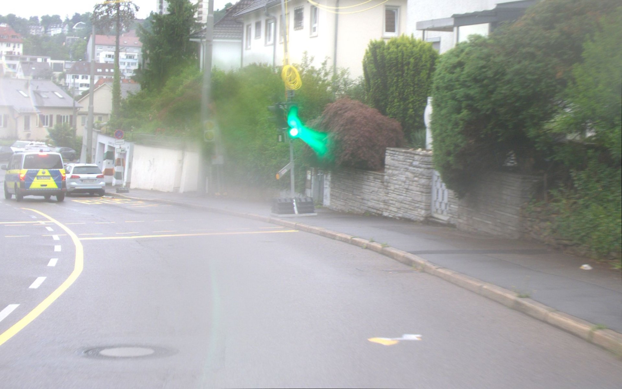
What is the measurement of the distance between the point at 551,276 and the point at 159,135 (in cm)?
4405

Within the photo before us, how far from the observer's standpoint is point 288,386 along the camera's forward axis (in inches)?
307

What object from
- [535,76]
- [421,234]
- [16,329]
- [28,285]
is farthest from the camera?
[421,234]

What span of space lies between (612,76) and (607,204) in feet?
6.21

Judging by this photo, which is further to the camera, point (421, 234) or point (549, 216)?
point (421, 234)

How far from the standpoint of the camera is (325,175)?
1311 inches

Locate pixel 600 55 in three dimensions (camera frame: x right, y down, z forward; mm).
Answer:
(4403, -2031, 16762)

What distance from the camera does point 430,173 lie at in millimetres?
24963

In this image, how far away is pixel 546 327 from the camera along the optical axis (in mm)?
10454

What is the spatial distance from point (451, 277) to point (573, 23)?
616 centimetres

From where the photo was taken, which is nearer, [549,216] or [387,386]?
[387,386]

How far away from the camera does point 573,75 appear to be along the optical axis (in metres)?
17.8

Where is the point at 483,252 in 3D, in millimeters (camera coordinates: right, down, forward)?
(2737, 967, 17378)

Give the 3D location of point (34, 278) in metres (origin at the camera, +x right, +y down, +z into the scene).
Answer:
(-3.81, 1.22, 15.41)

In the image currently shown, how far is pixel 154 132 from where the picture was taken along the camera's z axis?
59.6 meters

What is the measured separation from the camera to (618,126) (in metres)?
15.8

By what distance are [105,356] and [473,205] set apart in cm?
1395

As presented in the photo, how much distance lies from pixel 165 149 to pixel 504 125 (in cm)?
3518

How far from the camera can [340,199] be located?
1243 inches

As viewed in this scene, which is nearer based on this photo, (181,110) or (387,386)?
(387,386)

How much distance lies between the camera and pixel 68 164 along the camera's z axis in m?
42.9

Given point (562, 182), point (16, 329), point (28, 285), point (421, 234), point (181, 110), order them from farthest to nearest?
point (181, 110)
point (421, 234)
point (562, 182)
point (28, 285)
point (16, 329)

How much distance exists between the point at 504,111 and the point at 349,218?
896 cm
